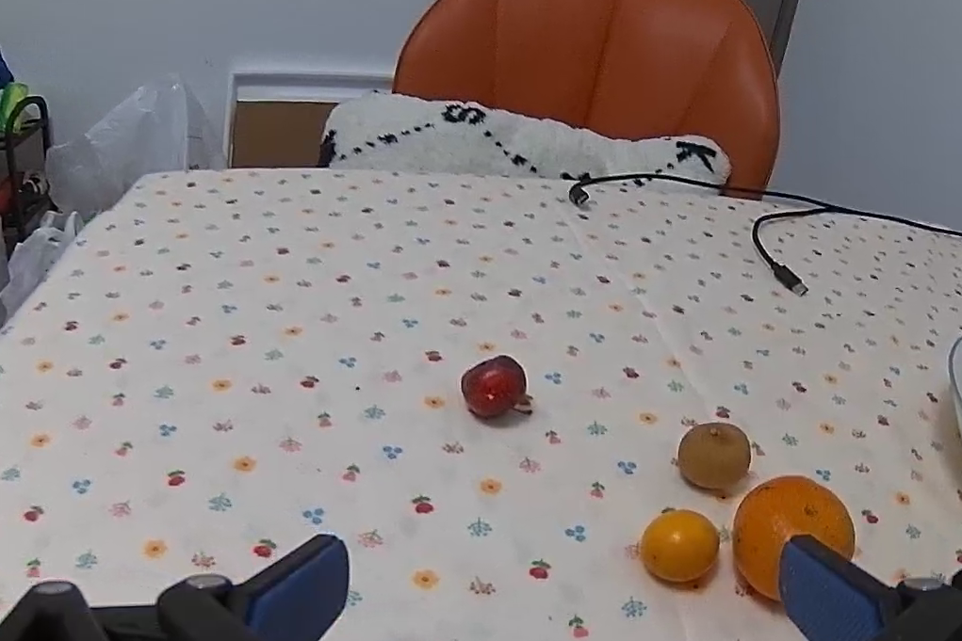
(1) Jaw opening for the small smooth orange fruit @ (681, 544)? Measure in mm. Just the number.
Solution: 26
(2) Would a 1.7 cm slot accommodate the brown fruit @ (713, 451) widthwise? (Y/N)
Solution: N
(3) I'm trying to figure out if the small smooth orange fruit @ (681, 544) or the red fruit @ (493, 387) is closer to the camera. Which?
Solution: small smooth orange fruit
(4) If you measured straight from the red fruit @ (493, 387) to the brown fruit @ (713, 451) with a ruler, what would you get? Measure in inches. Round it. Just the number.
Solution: 3
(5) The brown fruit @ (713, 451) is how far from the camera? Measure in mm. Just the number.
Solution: 257
